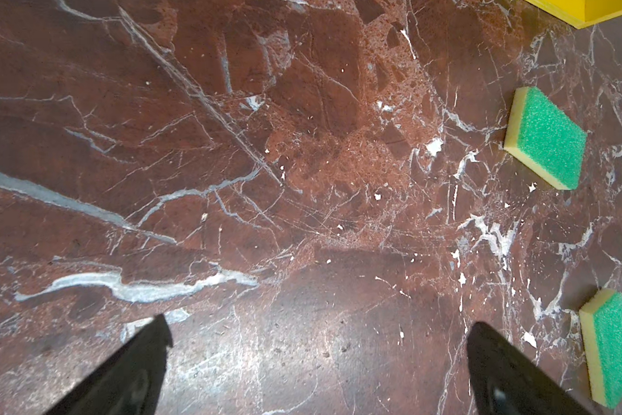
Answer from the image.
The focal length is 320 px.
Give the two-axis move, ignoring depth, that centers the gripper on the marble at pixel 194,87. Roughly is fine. 8 centimeters to the left, 4 centimeters up
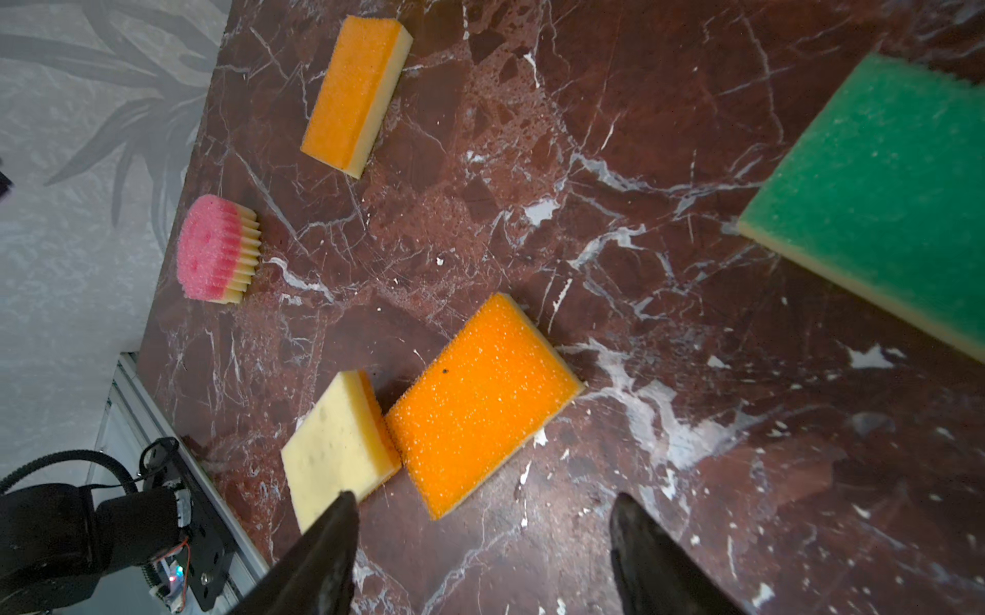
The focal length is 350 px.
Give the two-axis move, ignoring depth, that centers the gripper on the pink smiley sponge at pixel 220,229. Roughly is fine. 26 centimeters to the left, 0 centimeters up
